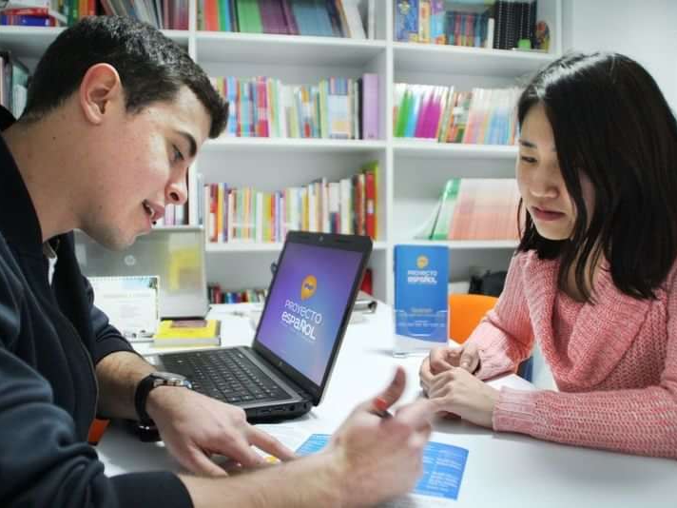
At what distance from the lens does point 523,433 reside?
82cm

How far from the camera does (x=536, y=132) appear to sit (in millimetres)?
1027

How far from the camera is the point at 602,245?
0.99m

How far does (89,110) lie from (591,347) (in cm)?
93

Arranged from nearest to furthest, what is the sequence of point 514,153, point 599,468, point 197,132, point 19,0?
point 599,468
point 197,132
point 19,0
point 514,153

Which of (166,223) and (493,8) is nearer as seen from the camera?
(166,223)

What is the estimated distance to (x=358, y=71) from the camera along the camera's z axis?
2.84 metres

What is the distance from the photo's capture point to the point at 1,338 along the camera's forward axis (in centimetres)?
52

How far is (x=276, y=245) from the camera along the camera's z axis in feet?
8.19

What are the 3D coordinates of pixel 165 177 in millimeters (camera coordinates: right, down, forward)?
(-269, -119, 813)

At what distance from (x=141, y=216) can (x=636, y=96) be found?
2.89ft

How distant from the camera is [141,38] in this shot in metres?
0.81

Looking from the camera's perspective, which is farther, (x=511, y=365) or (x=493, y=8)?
(x=493, y=8)

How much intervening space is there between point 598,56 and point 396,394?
0.76 metres

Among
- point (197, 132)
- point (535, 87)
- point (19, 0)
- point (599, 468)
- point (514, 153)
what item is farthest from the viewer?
point (514, 153)

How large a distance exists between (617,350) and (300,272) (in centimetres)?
65

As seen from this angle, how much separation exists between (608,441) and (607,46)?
9.03 feet

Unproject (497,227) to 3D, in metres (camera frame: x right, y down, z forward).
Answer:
(0.83, -0.14, 2.75)

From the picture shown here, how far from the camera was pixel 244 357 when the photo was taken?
1.22 metres

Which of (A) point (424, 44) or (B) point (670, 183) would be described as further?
(A) point (424, 44)

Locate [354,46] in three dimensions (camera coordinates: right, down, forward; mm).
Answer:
(74, -984, 2482)

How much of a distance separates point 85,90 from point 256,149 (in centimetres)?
196

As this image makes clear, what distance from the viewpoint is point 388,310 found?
2077 mm
